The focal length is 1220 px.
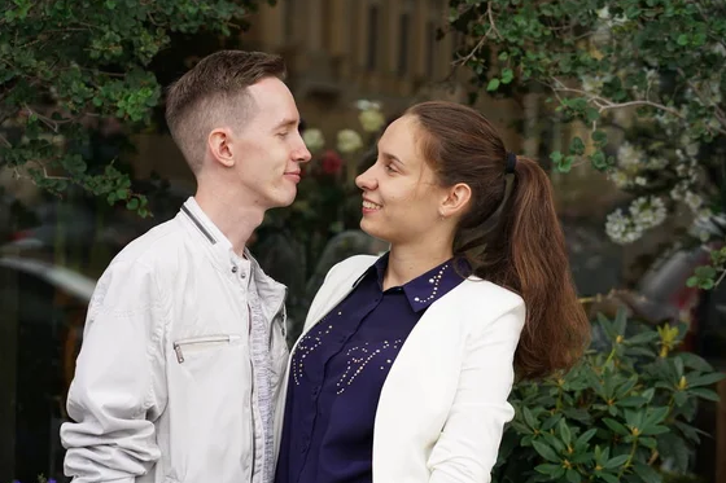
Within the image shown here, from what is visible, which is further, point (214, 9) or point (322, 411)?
point (214, 9)

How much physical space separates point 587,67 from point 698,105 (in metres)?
0.42

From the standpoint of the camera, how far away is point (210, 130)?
2722mm

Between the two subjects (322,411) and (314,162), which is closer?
(322,411)

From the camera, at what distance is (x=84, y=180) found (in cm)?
425

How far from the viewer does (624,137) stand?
17.3 ft

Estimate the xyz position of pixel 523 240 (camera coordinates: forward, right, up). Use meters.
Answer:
(2.85, 0.37, 0.00)

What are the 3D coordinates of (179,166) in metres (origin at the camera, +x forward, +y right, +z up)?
(5.23, -0.78, 0.32)

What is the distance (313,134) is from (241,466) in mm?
2989

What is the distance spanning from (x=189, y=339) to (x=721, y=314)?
131 inches

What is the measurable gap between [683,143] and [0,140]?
2.77 metres

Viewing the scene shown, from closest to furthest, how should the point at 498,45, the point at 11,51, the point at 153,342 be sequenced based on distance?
the point at 153,342 → the point at 11,51 → the point at 498,45

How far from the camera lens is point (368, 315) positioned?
2.87 m

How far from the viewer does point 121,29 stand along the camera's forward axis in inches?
155

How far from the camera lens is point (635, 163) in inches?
208

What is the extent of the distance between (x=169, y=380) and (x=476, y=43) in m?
2.84

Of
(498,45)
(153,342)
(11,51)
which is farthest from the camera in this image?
(498,45)

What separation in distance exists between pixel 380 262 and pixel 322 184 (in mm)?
2488

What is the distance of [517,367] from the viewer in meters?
3.02

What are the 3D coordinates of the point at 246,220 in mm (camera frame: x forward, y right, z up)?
(2748, -260, 47)

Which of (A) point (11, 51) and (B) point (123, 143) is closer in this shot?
(A) point (11, 51)

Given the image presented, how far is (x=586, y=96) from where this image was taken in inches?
179

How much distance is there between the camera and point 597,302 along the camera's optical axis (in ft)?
17.5
